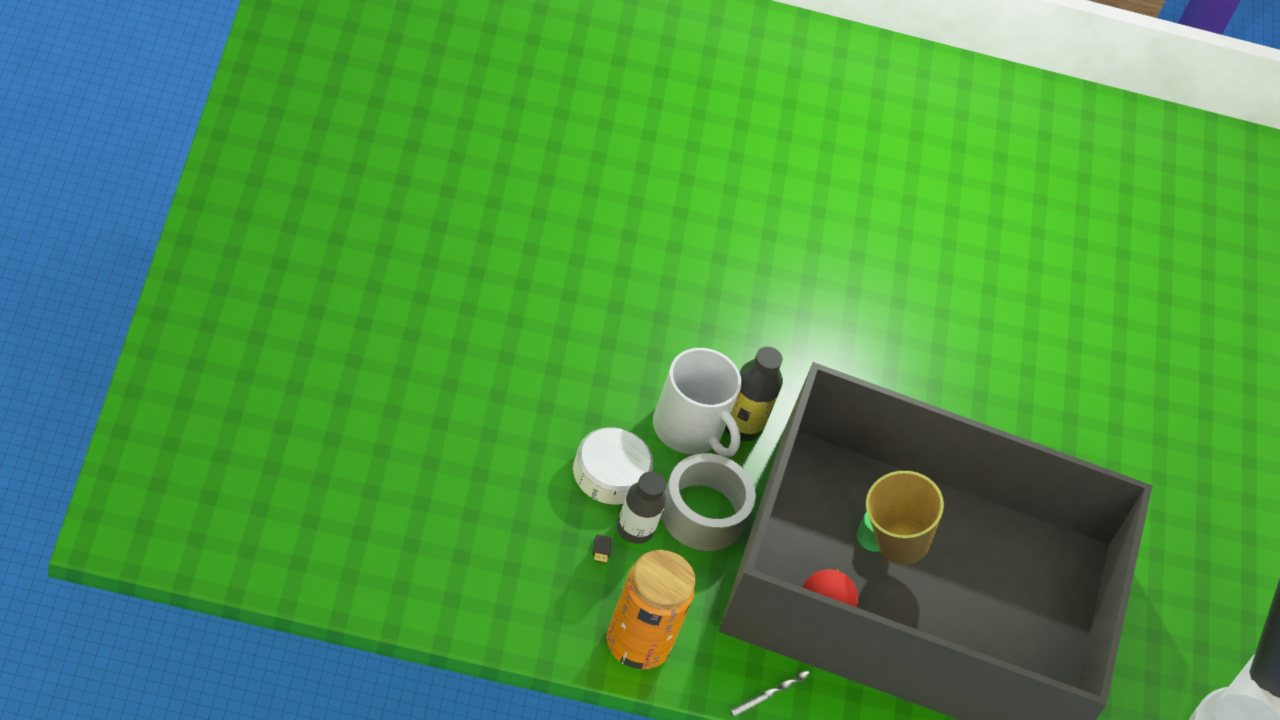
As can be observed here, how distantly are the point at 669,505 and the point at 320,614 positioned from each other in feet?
1.320

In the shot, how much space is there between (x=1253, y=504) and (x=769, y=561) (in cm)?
60.8

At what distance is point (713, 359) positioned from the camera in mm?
3026

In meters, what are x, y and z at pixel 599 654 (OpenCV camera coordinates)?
(-0.043, 0.311, 2.862)

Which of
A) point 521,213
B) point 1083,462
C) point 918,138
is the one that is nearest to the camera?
point 1083,462

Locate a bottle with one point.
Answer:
[757, 393]

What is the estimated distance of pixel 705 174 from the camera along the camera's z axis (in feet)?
10.817

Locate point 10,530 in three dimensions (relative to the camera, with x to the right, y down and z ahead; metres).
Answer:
(-0.852, 0.231, 3.662)

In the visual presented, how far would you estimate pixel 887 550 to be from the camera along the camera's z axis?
9.635 ft

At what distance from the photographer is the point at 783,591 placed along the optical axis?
2.820 m

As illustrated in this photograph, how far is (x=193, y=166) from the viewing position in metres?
3.144

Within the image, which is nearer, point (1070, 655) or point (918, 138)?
point (1070, 655)

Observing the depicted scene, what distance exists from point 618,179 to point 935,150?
16.62 inches

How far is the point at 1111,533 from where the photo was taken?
10.056ft

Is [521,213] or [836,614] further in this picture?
[521,213]

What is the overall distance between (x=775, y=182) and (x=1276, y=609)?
2.881ft

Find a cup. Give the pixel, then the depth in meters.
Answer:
(904, 515), 2.982 meters

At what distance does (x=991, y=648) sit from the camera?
2.964m

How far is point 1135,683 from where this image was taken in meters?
2.979
